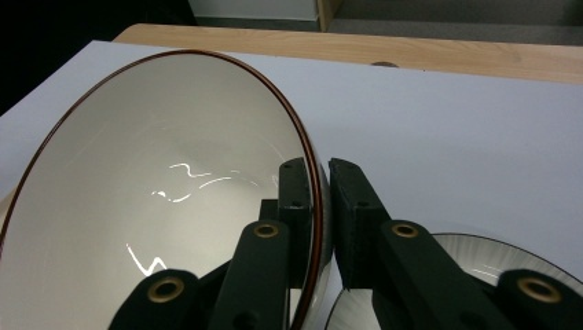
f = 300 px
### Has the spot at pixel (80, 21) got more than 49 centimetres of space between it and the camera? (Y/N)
Y

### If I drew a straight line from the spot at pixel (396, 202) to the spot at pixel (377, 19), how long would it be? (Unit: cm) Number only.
143.6

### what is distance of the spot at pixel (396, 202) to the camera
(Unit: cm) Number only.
25.9

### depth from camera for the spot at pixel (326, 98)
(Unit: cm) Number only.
35.5

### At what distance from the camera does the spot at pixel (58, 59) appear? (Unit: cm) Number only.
99.2

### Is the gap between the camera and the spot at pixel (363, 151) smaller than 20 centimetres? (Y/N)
N

